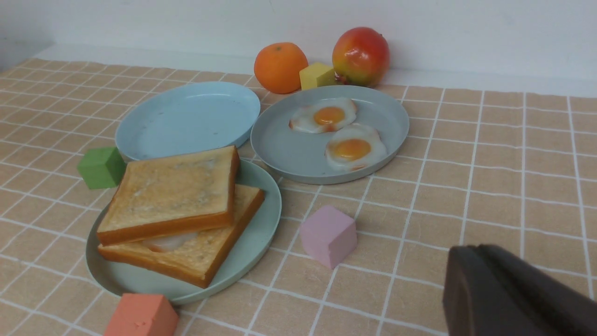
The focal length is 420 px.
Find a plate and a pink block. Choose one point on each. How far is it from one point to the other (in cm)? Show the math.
Plate: at (289, 150), depth ≈ 49.4 cm
Pink block: at (328, 229), depth ≈ 35.1 cm
Difference in the image plane ≈ 8.4 cm
Depth difference = 49.4 - 35.1 = 14.3 cm
Straight-line distance = √(difference in the image plane² + depth difference²) = √(8.4² + 14.3²) = 16.6 cm
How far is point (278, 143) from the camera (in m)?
0.51
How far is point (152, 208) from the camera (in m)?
0.38
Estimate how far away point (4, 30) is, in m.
0.89
